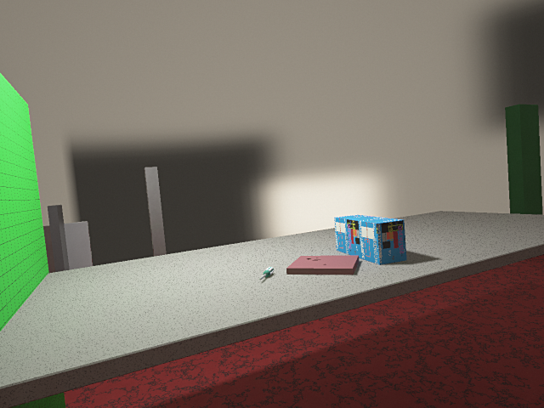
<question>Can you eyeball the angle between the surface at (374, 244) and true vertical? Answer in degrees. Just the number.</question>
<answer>0</answer>
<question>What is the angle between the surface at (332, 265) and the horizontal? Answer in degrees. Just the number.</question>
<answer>2</answer>
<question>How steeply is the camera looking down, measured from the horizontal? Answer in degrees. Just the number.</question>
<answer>3</answer>
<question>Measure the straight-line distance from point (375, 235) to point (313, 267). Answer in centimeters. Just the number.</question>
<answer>18</answer>
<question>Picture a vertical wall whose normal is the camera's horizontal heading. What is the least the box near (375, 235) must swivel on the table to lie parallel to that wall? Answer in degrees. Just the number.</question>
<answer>73</answer>
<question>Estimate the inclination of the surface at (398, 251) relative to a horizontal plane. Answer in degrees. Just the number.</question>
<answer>90</answer>
